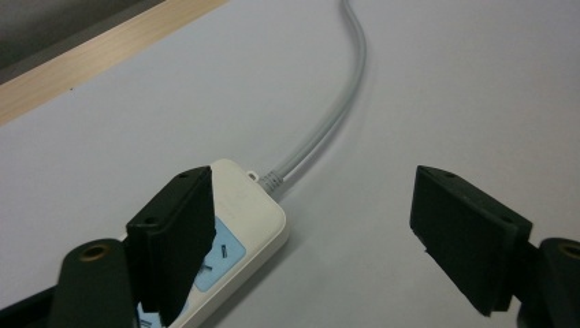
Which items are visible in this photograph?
A white and blue power strip, its grey cable, two black gripper fingers, a pale surface and a light wood-coloured edge are visible.
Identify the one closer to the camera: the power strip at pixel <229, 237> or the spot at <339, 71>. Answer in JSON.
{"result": "power strip at pixel <229, 237>"}
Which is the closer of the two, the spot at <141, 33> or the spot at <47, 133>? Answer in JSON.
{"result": "spot at <47, 133>"}
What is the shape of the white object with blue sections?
It is an elongated rectangular block with rounded corners.
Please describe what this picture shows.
The picture shows the two black fingers of a gripper above a pale surface, on which a white power strip with blue socket sections and a grey cable is lying.
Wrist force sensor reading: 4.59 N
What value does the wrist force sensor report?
4.59 N
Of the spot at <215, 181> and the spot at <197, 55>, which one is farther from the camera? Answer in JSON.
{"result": "spot at <197, 55>"}
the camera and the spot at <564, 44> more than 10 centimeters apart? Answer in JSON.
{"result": true}
